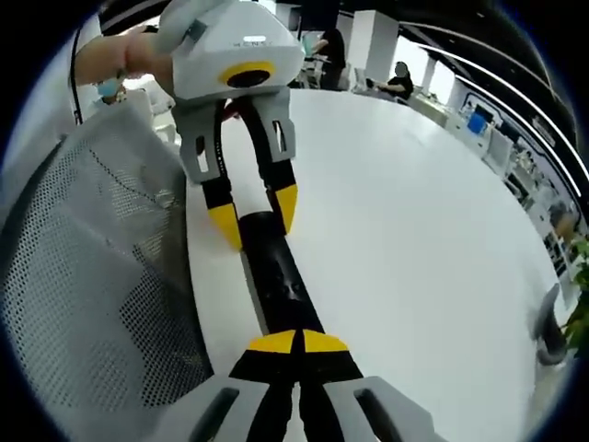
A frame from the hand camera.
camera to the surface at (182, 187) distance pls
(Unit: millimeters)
245 mm

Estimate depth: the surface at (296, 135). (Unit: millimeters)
332 mm

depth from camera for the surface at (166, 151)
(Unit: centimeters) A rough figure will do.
23 cm

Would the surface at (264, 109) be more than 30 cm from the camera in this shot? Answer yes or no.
no

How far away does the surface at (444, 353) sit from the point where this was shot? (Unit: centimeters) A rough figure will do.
12 cm

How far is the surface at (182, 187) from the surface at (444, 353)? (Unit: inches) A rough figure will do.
15 in

